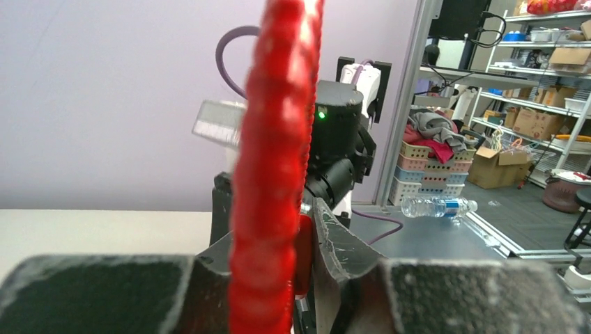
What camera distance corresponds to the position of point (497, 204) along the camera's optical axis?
2.904 m

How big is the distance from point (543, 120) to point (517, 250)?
3.726 metres

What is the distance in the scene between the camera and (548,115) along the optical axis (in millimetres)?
3445

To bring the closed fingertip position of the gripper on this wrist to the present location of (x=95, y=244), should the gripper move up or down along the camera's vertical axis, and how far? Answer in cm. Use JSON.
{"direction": "down", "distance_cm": 13.7}

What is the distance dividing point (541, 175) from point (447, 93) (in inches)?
136.35

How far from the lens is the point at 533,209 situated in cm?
289.5

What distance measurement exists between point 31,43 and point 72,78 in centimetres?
8.9

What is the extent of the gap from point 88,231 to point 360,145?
0.619 m

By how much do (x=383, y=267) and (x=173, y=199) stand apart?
0.823 meters

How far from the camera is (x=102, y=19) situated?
607 mm

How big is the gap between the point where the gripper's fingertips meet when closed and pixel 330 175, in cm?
12.6

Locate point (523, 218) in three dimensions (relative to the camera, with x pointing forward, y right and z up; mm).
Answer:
(2680, 2043, -463)

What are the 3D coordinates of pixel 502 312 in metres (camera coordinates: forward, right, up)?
(0.031, 0.022, -0.015)

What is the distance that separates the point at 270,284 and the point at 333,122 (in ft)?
0.647

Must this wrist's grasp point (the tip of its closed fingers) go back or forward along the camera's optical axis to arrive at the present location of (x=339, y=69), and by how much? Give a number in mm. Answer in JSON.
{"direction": "forward", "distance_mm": 371}

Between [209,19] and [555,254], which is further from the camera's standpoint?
[555,254]

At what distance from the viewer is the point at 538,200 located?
3109mm

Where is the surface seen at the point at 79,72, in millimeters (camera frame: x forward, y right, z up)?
(634, -468, 205)

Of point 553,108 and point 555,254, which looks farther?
point 553,108

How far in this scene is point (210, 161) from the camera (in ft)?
2.502

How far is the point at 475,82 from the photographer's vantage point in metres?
0.919

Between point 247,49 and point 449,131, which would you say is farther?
point 449,131

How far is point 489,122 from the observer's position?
4.288 metres

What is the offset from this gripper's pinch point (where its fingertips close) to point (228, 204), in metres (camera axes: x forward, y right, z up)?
(0.058, -0.046, -0.008)

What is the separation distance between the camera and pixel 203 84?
2.264ft

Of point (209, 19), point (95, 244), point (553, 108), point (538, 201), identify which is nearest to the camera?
point (95, 244)

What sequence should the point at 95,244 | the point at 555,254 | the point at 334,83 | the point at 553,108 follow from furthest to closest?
1. the point at 553,108
2. the point at 555,254
3. the point at 95,244
4. the point at 334,83
